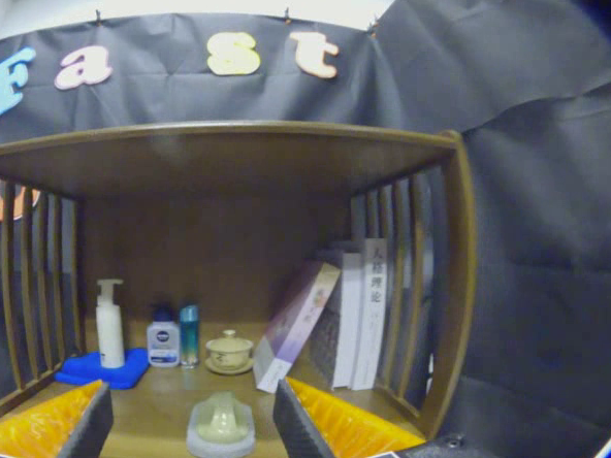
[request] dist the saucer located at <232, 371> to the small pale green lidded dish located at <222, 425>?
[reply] The distance is about 9.8 in.
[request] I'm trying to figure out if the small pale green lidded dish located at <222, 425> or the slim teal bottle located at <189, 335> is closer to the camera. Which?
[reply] The small pale green lidded dish is closer to the camera.
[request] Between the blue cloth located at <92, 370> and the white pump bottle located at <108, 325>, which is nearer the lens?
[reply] The blue cloth is nearer the lens.
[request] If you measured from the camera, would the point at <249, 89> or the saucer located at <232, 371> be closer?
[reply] That's the saucer located at <232, 371>.
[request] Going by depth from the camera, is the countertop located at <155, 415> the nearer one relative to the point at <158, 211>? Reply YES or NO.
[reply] YES
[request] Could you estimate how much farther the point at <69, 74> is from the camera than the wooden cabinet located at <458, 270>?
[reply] Depth difference is 22.8 in.
